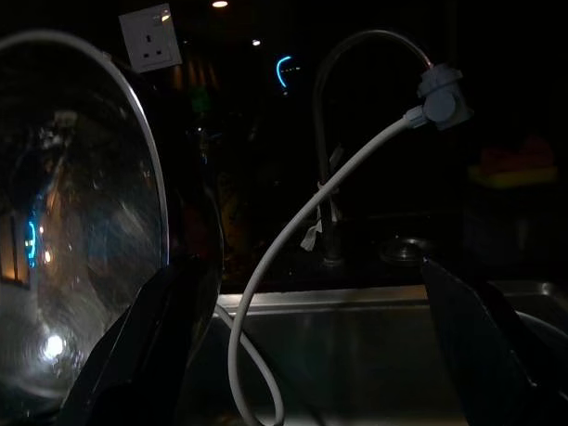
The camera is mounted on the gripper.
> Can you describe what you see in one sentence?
I see a dimly lit kitchen sink with a curved tap, a pale hose attached to its end, a shiny round metal object on the left and a wall socket above.
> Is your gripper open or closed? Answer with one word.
Open
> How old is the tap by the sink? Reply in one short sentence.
I can't tell the tap's age from a photo.
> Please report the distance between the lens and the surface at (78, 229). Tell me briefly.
Roughly 7.4 inches from the viewpoint.
